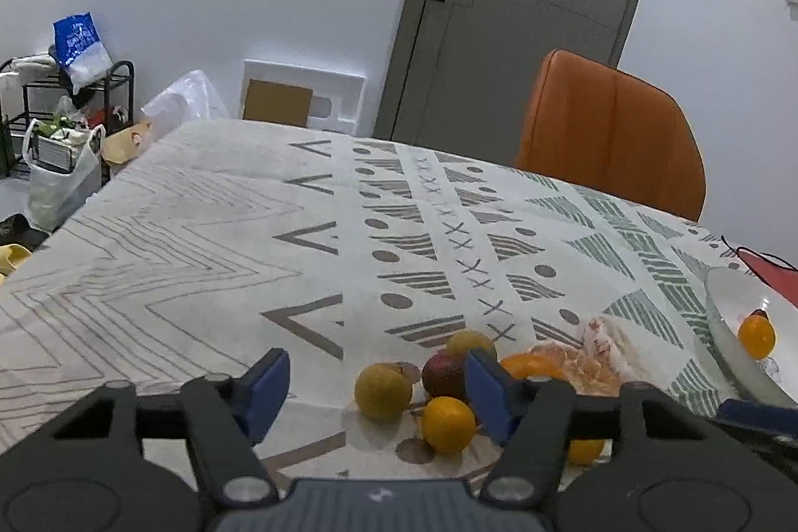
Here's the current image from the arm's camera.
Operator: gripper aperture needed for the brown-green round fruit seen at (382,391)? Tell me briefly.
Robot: About 25 millimetres.
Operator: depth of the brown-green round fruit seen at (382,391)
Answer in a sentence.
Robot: The camera is 189 millimetres from the brown-green round fruit seen at (382,391).
